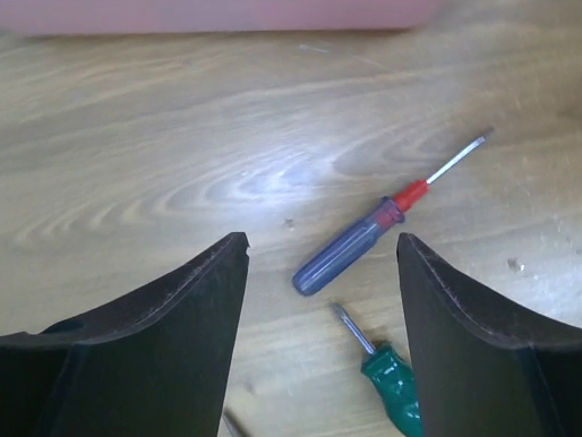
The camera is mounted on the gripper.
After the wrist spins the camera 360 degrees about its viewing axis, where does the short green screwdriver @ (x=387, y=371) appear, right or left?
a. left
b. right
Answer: b. right
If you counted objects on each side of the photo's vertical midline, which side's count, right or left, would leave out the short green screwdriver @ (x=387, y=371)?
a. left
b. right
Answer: a. left
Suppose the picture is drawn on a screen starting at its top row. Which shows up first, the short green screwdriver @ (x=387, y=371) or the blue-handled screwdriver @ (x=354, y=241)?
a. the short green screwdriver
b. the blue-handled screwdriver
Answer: b. the blue-handled screwdriver
